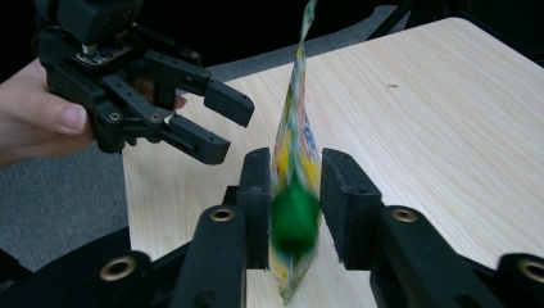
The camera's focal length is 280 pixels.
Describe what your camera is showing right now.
Black gripper jaws hold a colorful, thin packet with a green patch above a light wood-grain table, while a person's hand holds another black gripper at the left.
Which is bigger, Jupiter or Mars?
Jupiter is bigger.
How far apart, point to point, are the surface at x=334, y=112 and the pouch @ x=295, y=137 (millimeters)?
289 mm
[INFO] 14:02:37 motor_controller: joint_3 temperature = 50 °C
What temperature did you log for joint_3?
The logged temperature for joint_3 was 50 °C.
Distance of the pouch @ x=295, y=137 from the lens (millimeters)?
102 mm
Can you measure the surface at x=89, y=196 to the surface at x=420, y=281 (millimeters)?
1186 mm
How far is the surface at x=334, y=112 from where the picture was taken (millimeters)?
376 mm
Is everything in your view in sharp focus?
No, the green area between the jaws looks blurry.
